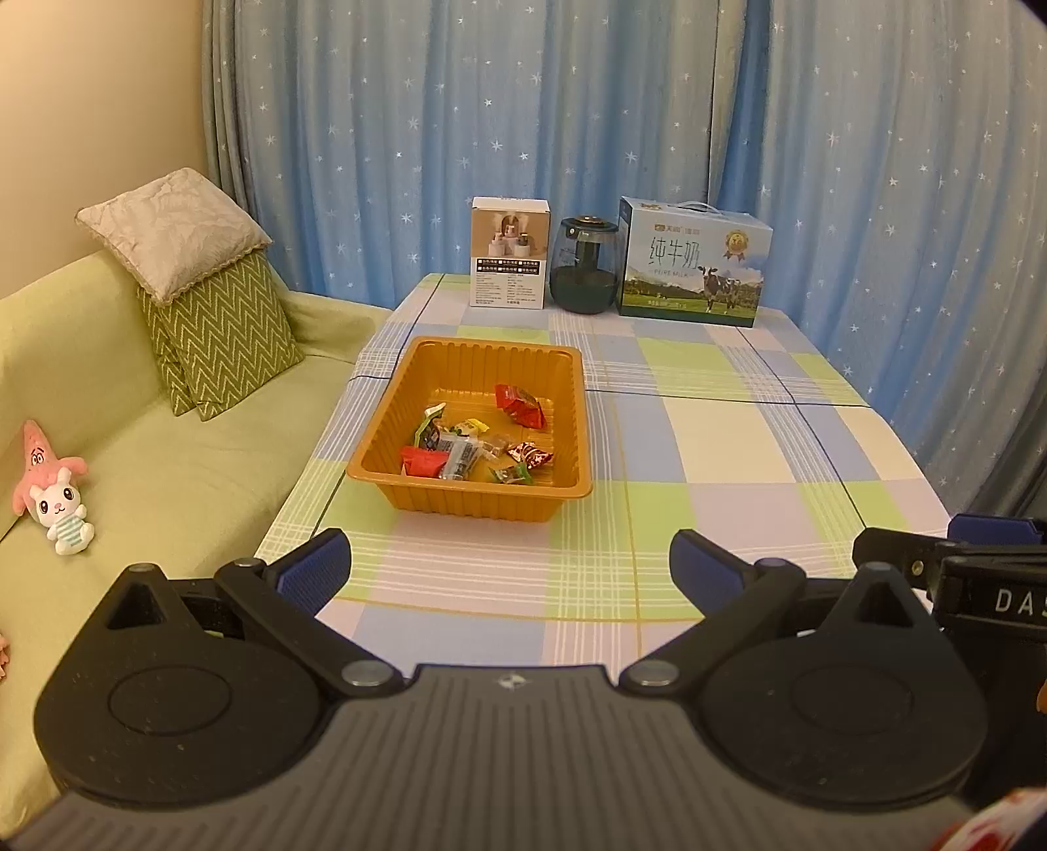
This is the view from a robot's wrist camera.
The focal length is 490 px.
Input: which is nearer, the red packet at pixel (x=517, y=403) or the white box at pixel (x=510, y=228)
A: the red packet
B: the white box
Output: A: the red packet
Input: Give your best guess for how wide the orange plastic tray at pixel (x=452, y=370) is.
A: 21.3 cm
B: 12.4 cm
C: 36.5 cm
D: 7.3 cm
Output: A: 21.3 cm
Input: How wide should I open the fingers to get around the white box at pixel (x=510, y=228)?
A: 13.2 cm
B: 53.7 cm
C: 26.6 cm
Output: A: 13.2 cm
